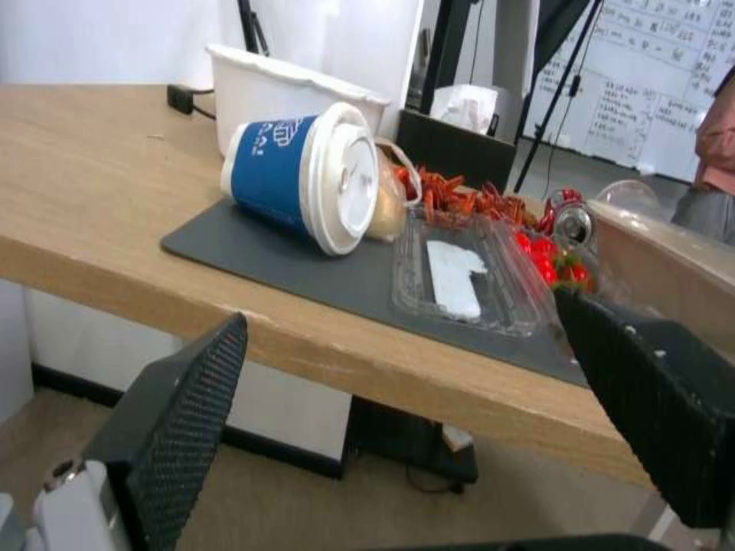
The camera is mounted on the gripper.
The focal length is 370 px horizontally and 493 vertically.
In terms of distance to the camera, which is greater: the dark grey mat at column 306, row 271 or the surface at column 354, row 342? the dark grey mat at column 306, row 271
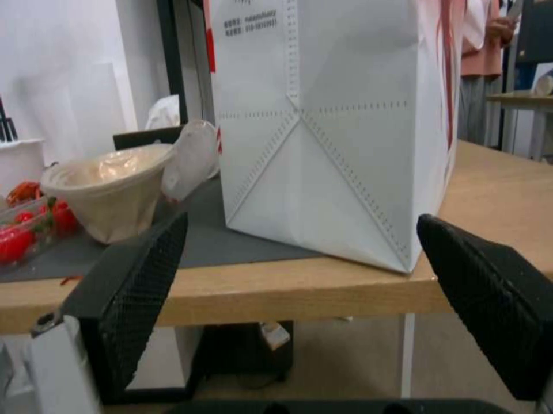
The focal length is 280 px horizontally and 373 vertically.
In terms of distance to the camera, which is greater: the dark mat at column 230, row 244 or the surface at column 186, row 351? the surface at column 186, row 351
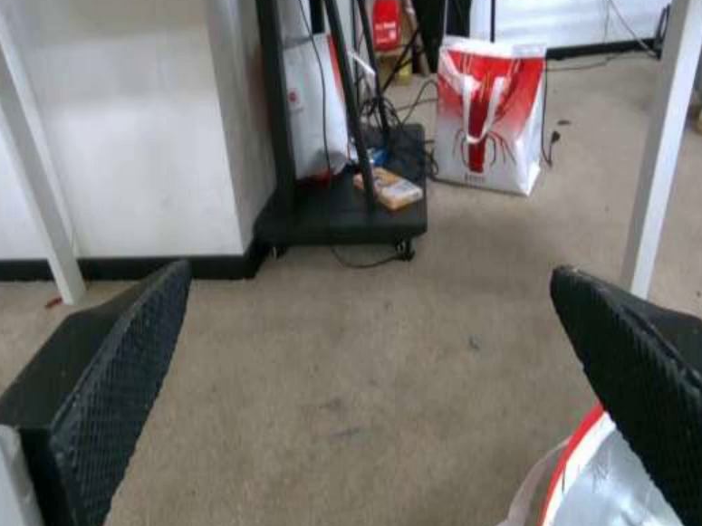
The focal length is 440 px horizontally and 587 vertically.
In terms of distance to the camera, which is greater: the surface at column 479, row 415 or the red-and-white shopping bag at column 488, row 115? the red-and-white shopping bag at column 488, row 115
